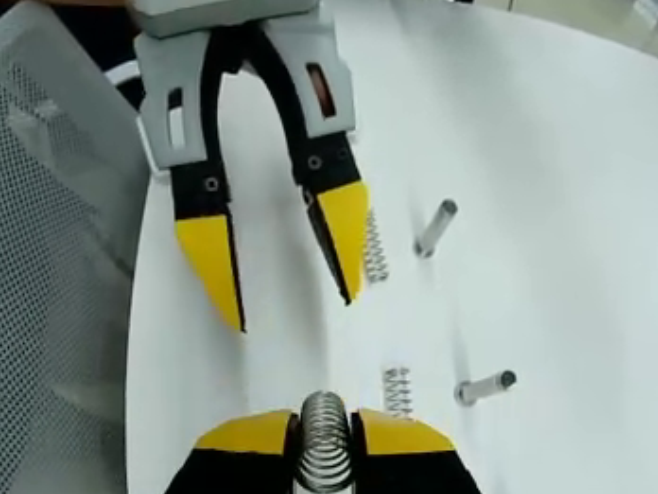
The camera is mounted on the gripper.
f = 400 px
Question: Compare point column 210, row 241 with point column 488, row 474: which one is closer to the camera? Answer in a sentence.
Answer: Point column 210, row 241 and point column 488, row 474 differ in depth, and the closer of them is point column 210, row 241.

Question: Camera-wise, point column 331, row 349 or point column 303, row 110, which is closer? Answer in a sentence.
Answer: Of point column 331, row 349 and point column 303, row 110, the camera is closer to point column 303, row 110.

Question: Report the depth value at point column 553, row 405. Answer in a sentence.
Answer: Point column 553, row 405 sits 243 millimetres from the camera.

